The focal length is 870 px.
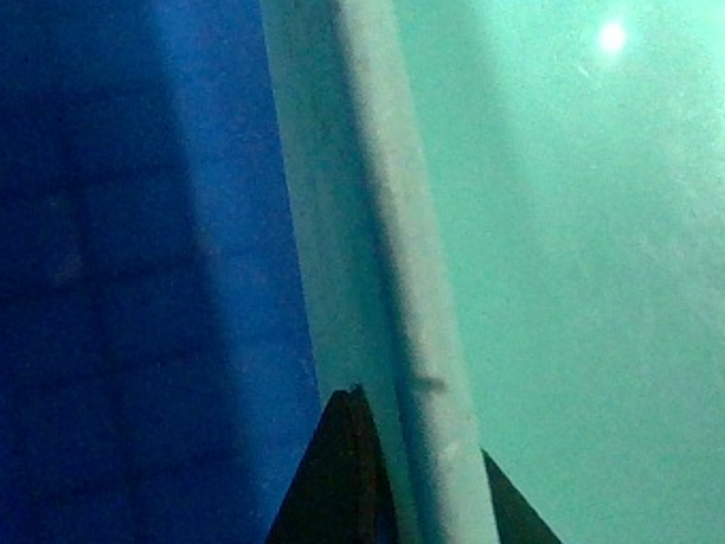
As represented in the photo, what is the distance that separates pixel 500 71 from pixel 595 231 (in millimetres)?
34

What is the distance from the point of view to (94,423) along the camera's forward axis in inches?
9.48

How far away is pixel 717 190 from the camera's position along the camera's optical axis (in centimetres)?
16.7

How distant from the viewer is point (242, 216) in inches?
10.28

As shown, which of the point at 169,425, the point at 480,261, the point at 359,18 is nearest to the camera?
the point at 359,18

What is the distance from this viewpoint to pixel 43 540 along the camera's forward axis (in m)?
0.231

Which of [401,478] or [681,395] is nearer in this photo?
[401,478]

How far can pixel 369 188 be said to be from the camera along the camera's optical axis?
71mm

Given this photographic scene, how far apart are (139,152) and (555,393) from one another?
0.520 feet

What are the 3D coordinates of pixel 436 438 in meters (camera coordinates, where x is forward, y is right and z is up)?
(0.068, 0.006, -0.013)

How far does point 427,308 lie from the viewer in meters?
0.073

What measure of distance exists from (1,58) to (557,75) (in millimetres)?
181

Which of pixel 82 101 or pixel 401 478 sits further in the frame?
pixel 82 101

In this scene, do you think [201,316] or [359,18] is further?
[201,316]

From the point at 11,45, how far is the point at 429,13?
0.520 ft

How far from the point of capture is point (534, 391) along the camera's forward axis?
0.505 feet

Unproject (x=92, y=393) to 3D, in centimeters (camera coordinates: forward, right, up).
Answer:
(24.2, -7.7, -3.5)

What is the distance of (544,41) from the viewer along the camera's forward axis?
16.4 cm

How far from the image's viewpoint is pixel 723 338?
0.163 m

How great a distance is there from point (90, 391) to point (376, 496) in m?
0.181

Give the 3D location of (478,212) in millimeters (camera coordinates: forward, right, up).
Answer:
(157, 20, 11)

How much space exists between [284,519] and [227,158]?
19.8cm

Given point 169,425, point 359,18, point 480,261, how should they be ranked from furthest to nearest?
point 169,425
point 480,261
point 359,18
